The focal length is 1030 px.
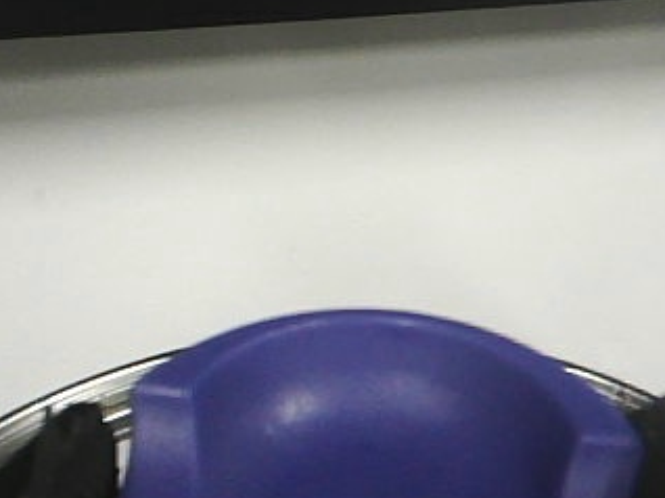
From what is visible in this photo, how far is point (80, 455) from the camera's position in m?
0.100

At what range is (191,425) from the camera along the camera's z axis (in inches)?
4.32

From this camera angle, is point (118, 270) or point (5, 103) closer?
point (5, 103)

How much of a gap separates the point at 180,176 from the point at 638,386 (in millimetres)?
260

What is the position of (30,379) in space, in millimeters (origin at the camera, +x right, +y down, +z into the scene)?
(-125, 54, 438)

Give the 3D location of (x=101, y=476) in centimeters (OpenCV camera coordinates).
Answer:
(-2.3, 2.2, 10.5)

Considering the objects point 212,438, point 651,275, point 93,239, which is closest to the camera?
point 212,438

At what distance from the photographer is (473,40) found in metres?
0.441

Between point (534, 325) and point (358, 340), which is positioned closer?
point (358, 340)

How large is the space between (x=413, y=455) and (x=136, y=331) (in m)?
0.338

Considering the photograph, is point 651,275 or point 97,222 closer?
point 97,222

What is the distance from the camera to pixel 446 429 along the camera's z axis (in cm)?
11.9

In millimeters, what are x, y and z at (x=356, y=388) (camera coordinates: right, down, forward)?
(3, 16, 121)

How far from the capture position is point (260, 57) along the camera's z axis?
41.9 cm

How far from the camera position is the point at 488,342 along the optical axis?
0.119 metres

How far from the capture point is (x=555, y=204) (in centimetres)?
47.9

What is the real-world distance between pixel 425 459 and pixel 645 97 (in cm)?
39.1

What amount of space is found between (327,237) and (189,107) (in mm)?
84

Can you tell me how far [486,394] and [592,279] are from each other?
0.395 m

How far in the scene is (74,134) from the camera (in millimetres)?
409

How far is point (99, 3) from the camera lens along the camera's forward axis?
33.0 centimetres

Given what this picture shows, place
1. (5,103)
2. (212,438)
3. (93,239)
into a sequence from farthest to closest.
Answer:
(93,239) → (5,103) → (212,438)

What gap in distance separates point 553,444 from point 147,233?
336mm
